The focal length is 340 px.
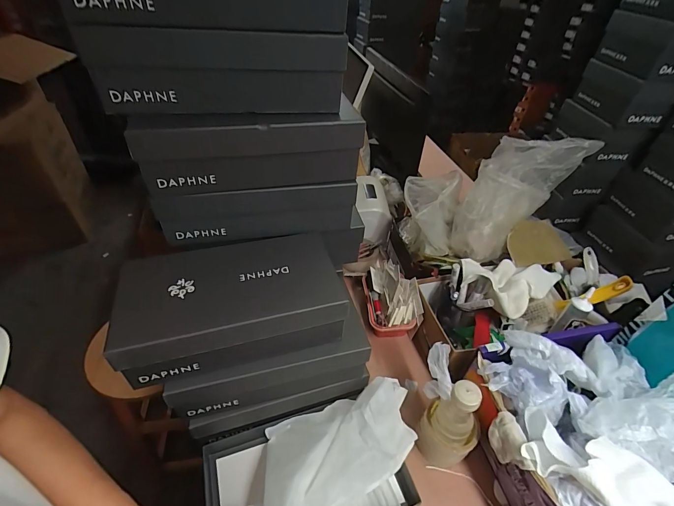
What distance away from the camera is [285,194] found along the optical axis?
51.0 cm

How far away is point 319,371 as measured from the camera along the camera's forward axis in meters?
0.518

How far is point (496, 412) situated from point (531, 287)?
320mm

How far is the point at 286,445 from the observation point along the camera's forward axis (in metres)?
0.542

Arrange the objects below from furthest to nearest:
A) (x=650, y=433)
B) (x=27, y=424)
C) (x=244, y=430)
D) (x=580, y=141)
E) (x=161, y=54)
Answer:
(x=580, y=141), (x=244, y=430), (x=650, y=433), (x=161, y=54), (x=27, y=424)

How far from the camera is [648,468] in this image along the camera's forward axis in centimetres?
43.1

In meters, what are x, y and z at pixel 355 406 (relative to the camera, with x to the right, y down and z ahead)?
(0.031, 0.247, 0.544)

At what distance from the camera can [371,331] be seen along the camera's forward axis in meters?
0.757

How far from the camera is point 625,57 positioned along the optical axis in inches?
29.49

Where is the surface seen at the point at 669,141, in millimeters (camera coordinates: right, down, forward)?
(709, -238, 720)

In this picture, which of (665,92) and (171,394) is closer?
(171,394)

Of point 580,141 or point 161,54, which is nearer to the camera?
point 161,54

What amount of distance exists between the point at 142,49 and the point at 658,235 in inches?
40.53

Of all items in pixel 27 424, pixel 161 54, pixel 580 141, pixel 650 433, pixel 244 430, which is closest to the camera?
pixel 27 424

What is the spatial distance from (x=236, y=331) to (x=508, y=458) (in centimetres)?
41.9

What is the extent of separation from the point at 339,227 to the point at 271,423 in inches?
13.94

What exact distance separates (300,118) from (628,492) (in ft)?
2.088

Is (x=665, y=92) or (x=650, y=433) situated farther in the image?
(x=665, y=92)

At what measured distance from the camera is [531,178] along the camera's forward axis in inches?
29.66

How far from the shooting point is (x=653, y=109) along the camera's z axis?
2.370 feet

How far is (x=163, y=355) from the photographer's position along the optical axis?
1.362 feet

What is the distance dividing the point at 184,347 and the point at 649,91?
0.990 m

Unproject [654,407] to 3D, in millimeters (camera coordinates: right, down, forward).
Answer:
(440, 215, 469)
